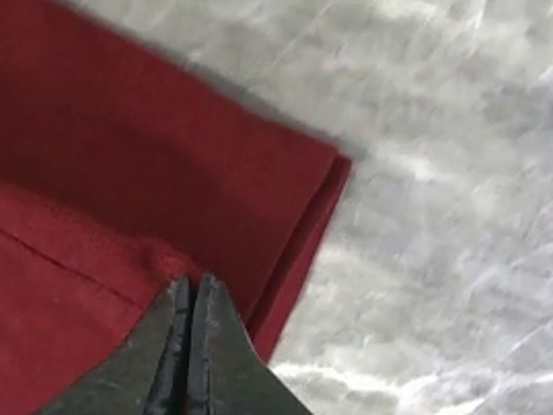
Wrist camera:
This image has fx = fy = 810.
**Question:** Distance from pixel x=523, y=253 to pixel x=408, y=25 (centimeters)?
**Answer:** 7.5 cm.

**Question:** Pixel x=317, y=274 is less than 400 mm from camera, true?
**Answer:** Yes.

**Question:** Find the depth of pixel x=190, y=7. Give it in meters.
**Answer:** 0.218 m.

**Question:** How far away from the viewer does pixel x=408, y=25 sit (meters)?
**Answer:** 0.214 m.

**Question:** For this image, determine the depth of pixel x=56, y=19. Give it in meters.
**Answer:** 0.223 m.

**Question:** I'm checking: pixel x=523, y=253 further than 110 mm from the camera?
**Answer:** Yes.

